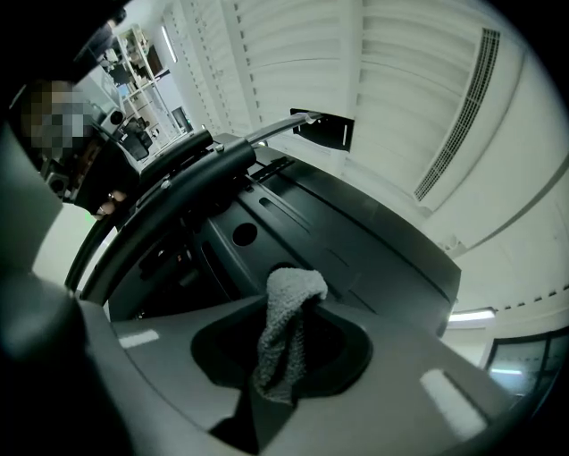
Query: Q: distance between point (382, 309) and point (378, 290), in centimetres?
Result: Estimated: 3.0 cm.
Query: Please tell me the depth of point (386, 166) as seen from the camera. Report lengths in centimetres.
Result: 114.9 cm or so.
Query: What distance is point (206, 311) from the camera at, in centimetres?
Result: Around 6.1 cm.
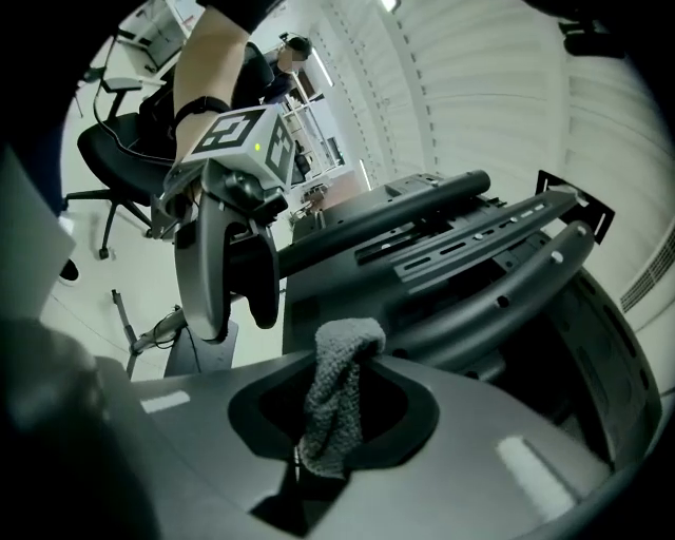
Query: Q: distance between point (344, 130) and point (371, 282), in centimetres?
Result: Estimated: 554.4 cm.
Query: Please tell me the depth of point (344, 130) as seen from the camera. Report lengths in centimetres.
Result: 388.0 cm or so.
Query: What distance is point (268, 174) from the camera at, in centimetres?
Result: Around 11.8 cm.
